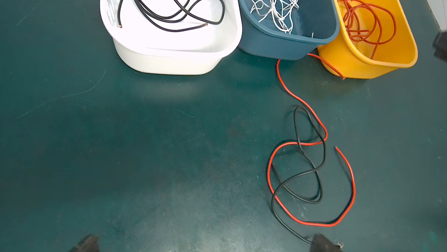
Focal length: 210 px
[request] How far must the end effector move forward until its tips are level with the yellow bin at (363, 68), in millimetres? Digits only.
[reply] 287
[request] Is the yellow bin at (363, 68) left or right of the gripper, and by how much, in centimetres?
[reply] right by 26.8
